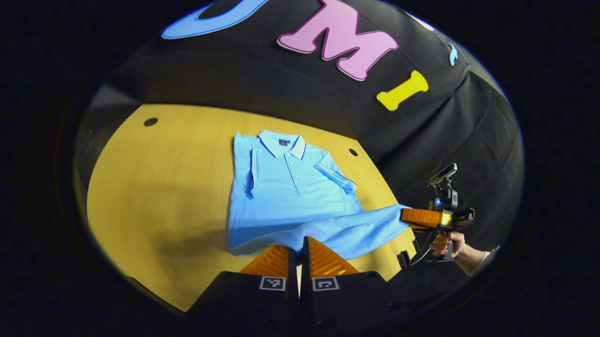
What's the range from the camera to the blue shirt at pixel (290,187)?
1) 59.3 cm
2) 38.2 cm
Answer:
2
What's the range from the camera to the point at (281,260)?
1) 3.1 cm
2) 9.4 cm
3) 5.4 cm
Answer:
2
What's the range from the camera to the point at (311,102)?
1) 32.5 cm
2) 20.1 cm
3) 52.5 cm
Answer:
3
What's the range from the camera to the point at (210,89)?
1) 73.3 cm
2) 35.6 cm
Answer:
2
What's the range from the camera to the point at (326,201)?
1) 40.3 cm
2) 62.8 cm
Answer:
1
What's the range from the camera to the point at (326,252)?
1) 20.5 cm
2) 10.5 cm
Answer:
2
